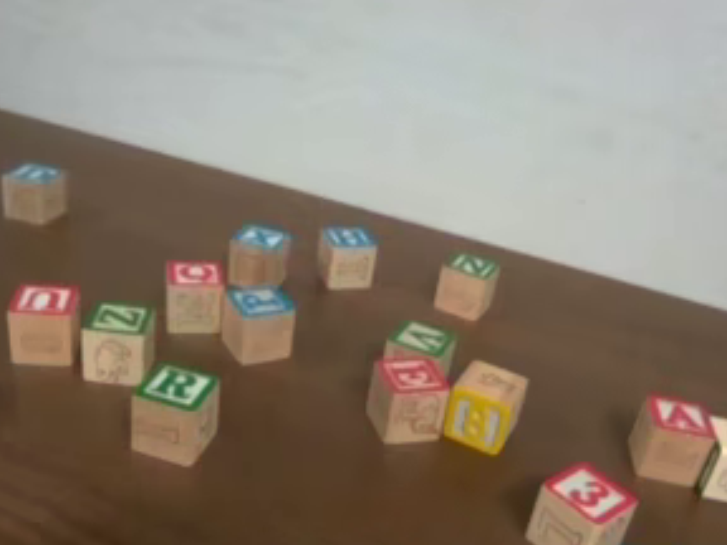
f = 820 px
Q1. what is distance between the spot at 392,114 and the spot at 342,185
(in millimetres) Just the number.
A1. 72

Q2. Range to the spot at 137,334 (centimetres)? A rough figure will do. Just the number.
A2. 40

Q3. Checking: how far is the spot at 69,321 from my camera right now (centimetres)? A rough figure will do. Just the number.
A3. 41

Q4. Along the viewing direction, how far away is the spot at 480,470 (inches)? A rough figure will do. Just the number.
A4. 15

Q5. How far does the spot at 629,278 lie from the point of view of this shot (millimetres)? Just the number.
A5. 614

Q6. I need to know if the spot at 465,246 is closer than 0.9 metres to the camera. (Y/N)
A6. Y.

